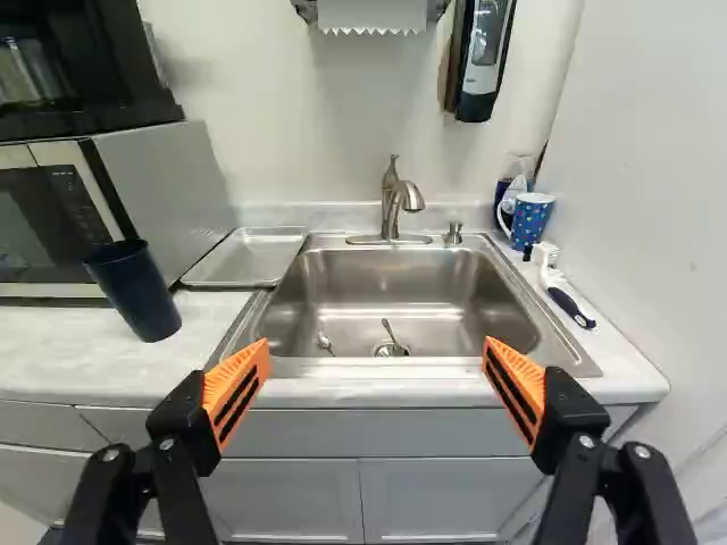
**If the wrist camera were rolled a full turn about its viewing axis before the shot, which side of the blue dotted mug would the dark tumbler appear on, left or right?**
Left.

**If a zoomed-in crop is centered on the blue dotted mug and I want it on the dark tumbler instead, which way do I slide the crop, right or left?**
Left.

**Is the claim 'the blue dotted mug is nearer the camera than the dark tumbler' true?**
No.

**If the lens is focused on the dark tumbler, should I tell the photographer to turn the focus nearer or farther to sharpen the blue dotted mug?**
Farther.

